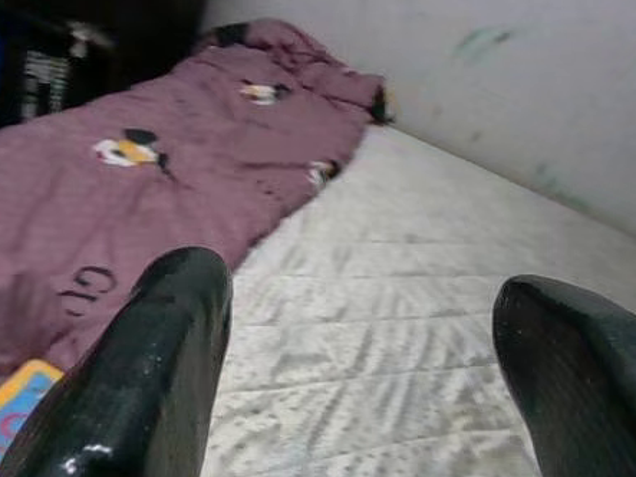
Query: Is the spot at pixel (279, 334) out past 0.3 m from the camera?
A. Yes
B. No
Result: A.
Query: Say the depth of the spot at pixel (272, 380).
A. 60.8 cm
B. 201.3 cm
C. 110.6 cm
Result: A.
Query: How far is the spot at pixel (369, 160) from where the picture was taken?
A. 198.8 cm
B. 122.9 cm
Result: B.
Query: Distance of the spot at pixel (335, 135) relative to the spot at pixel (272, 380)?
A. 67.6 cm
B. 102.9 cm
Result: A.
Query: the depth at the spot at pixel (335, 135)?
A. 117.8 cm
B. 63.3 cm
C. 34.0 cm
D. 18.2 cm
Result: A.
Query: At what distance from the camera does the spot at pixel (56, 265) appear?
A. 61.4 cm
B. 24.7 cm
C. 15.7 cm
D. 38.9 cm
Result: A.
